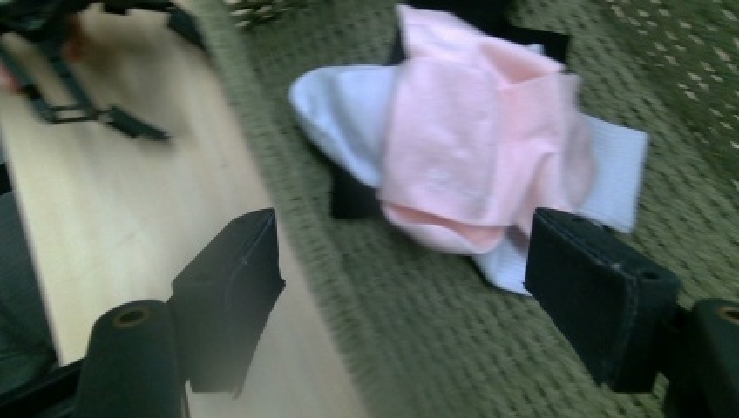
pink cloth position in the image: (x=480, y=138)
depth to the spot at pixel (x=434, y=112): 8.0 inches
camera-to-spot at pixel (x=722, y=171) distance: 9.4 inches
